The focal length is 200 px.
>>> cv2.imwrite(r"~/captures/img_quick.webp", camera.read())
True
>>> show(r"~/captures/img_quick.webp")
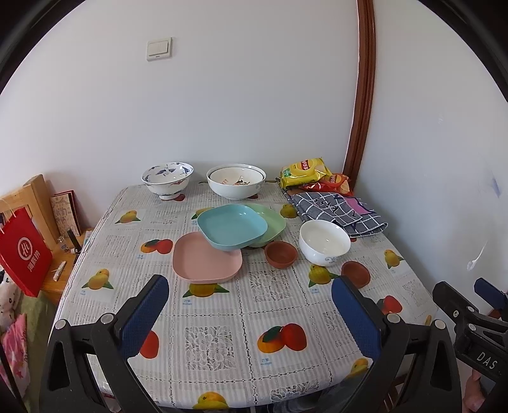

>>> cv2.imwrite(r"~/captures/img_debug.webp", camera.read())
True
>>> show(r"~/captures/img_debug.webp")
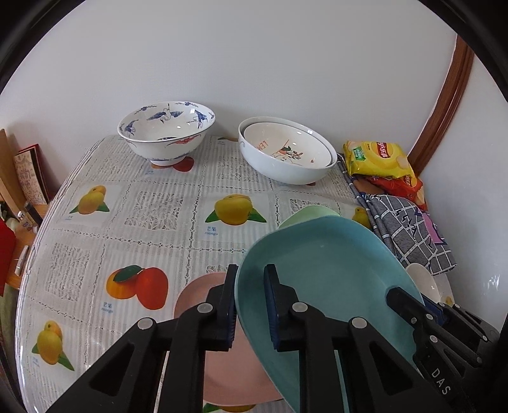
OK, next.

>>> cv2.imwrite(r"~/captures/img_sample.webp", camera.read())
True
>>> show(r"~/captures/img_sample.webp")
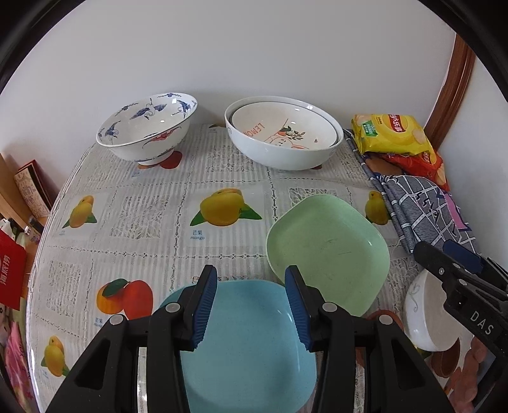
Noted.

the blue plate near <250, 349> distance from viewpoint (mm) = 160
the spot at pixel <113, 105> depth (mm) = 302
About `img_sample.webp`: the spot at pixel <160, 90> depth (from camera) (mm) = 307
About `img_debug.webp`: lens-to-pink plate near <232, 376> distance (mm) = 154
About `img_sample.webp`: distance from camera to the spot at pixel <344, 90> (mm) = 336
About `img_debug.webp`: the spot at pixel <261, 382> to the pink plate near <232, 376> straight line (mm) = 30
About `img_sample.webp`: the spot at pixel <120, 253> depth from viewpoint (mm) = 208
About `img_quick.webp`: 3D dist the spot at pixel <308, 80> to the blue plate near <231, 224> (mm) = 625
